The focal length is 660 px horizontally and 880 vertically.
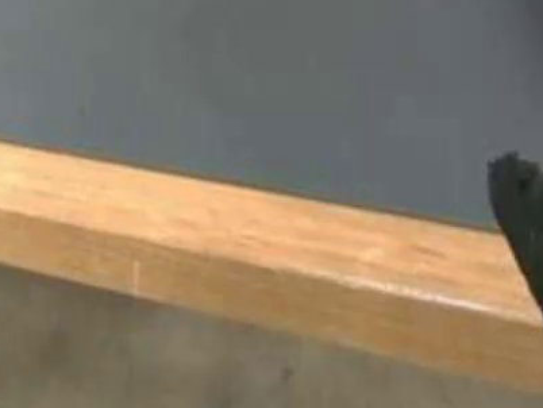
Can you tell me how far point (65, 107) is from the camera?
22.4 cm

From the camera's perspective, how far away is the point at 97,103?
0.227 metres

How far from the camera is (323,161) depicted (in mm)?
210

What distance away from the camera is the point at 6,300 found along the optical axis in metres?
1.222

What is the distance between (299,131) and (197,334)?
1021mm

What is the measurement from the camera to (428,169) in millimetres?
209

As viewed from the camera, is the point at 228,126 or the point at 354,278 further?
the point at 228,126

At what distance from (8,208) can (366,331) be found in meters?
0.107

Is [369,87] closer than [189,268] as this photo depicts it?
No

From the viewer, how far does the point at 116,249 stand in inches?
7.41

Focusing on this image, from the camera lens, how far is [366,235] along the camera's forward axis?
0.619 ft

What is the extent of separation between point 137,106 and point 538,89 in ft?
0.445

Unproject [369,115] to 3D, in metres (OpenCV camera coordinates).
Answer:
(0.032, -0.022, 0.226)

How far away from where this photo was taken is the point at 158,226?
18.9cm

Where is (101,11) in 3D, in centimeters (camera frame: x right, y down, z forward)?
(-7.0, -6.0, 26.8)

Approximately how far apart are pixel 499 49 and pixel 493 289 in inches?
3.89

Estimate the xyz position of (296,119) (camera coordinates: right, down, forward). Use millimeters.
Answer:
(8, -21, 224)

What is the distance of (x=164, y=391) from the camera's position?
1.134 m

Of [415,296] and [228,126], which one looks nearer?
[415,296]

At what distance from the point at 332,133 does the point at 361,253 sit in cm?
4.4

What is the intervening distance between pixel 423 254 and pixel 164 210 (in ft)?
0.238
